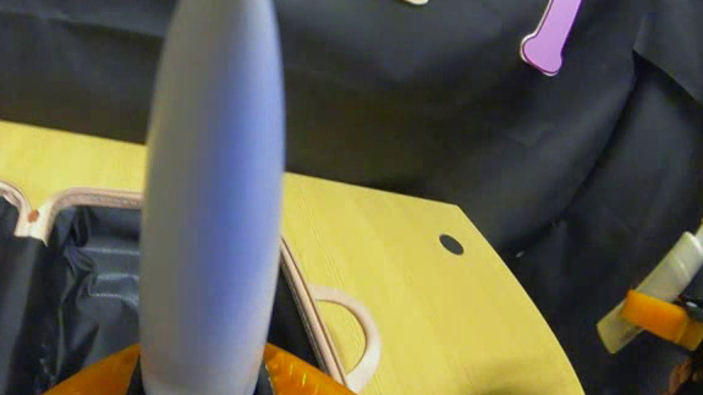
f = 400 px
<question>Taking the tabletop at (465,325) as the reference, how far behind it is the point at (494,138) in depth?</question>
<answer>about 251 millimeters</answer>
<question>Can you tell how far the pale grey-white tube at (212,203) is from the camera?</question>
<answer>about 68 millimeters</answer>
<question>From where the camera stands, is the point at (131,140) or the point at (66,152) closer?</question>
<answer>the point at (66,152)</answer>
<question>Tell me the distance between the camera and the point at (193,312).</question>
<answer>about 73 millimeters</answer>
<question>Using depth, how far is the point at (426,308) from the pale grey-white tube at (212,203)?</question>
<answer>about 464 millimeters</answer>
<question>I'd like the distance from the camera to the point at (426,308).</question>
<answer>about 485 millimeters</answer>
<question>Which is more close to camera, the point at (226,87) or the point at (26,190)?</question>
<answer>the point at (226,87)</answer>
